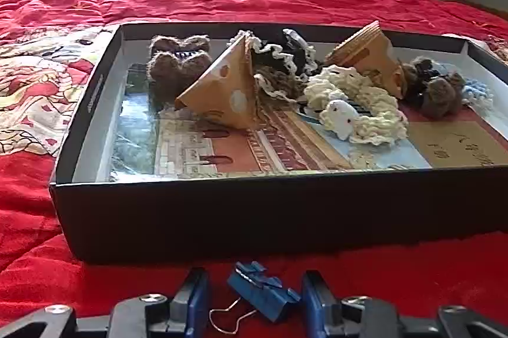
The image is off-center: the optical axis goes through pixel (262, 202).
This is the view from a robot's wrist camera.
In the camera's frame, with x forward, y left, z up, what is the (x, y, z) position of the dark blue binder clip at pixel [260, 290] in millimeters? (157, -2, -42)
